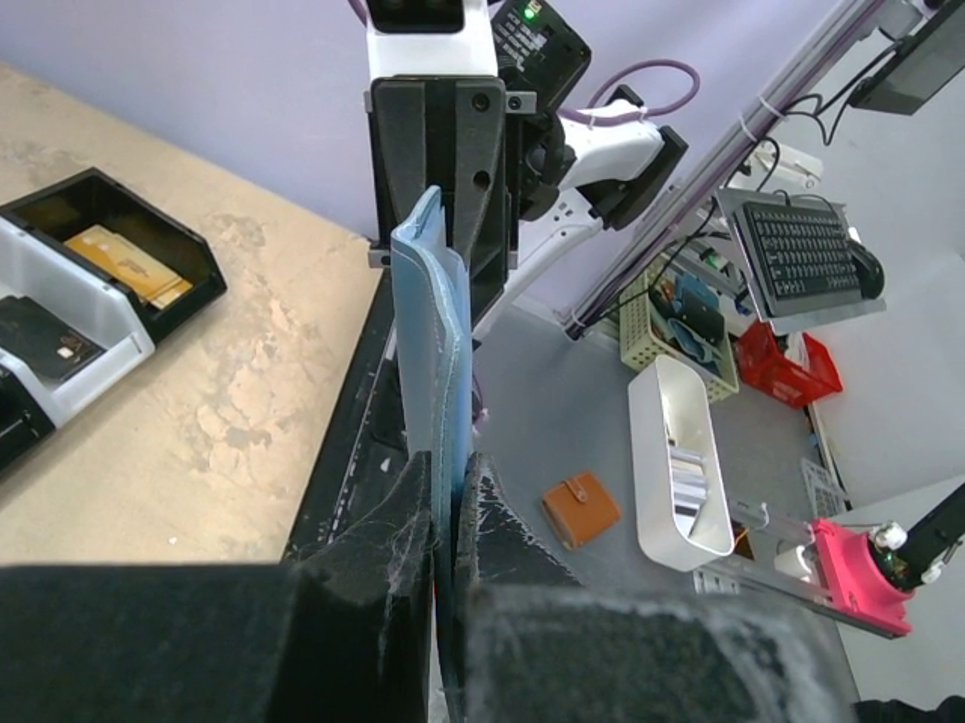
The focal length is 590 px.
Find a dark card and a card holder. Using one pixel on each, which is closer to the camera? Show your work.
Dark card: pixel (55, 350), depth: about 56.7 cm
Card holder: pixel (581, 508), depth: about 76.7 cm
Comparison: 56.7 < 76.7
Answer: dark card
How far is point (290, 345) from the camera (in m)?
0.723
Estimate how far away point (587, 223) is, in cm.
62.7
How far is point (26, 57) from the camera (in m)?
0.799
